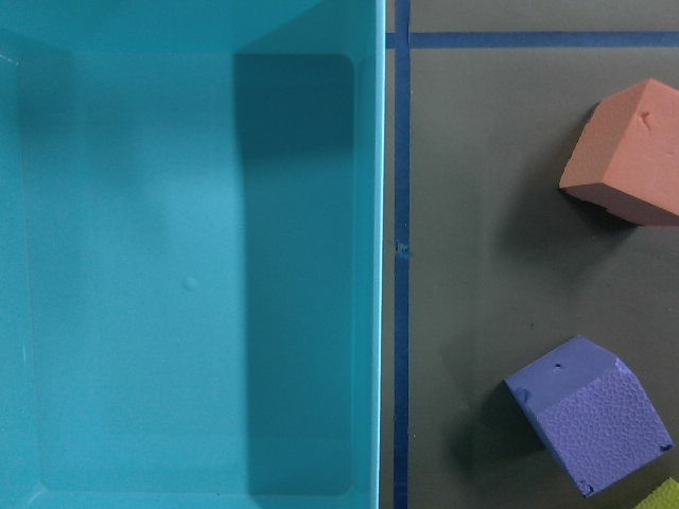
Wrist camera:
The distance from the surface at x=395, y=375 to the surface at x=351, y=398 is 3.3 cm.
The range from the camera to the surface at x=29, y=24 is 27.5 cm.
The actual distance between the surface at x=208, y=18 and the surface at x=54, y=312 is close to 21.8 cm.
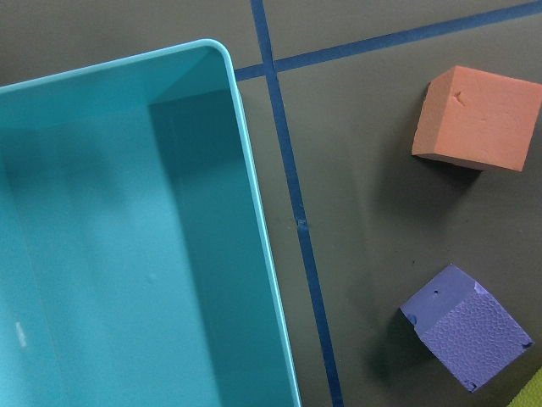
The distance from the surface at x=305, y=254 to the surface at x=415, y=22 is 21.3 cm.
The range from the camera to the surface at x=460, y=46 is 31.9 cm.
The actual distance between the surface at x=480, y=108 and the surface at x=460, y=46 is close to 8.0 cm.
